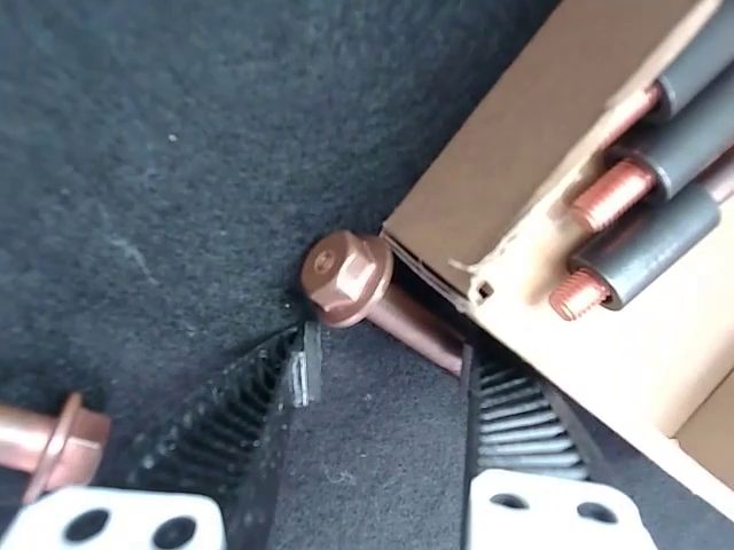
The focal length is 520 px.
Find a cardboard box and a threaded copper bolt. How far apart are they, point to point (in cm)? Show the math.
Cardboard box: at (506, 211), depth ≈ 9.7 cm
Threaded copper bolt: at (582, 291), depth ≈ 13.4 cm
Offset across the image ≈ 3.4 cm
Depth offset = 13.4 - 9.7 = 3.7 cm
Straight-line distance = sqrt(offset across the image^2 + depth offset^2) = sqrt(3.4^2 + 3.7^2) = 5.0 cm
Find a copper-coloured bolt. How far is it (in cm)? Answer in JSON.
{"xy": [625, 182], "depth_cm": 12.5}
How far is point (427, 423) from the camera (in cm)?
15.4
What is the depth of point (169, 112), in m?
0.10
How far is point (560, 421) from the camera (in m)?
0.10
